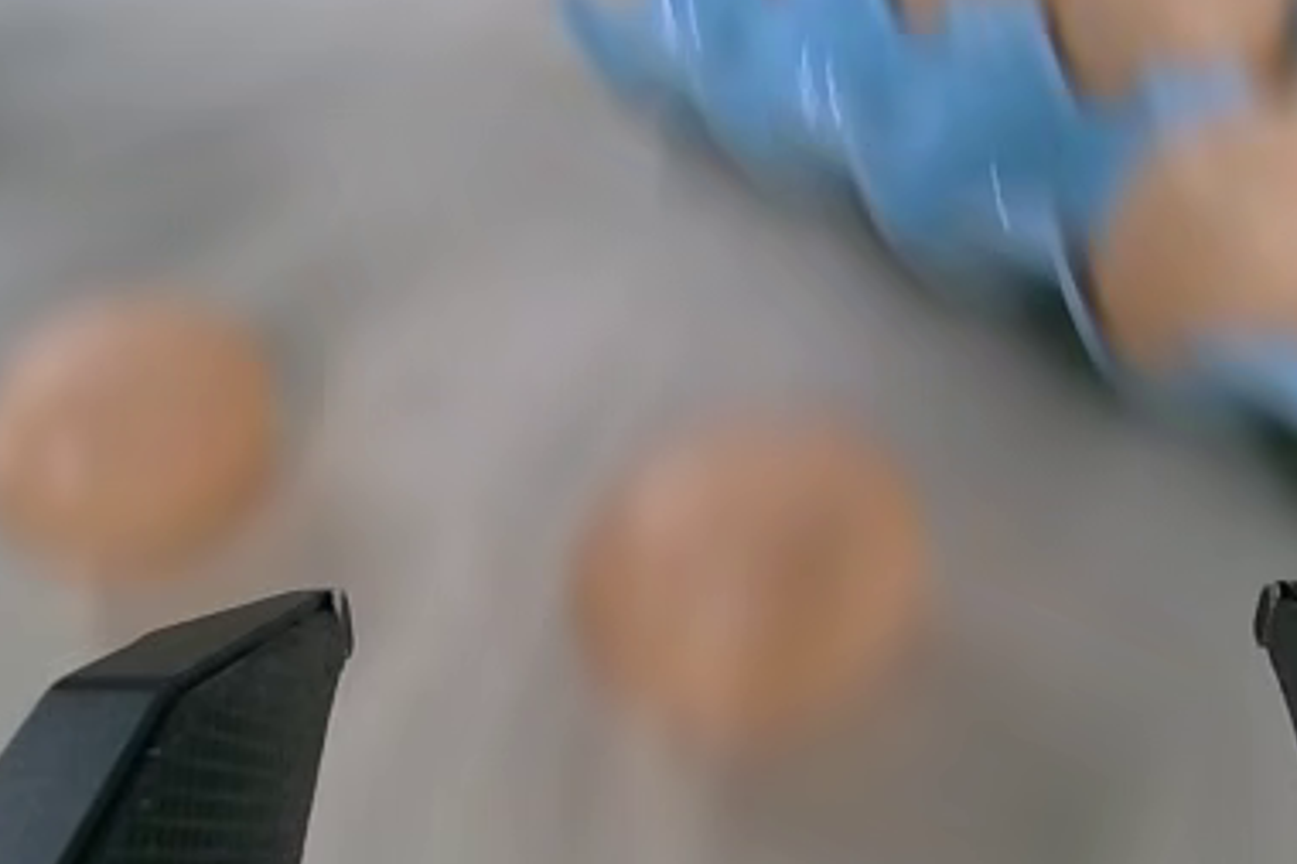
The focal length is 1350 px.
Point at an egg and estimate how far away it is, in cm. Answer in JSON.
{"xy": [749, 575], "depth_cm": 16.7}
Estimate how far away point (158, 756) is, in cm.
7.0
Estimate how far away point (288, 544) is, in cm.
22.0
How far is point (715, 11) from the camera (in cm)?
27.8
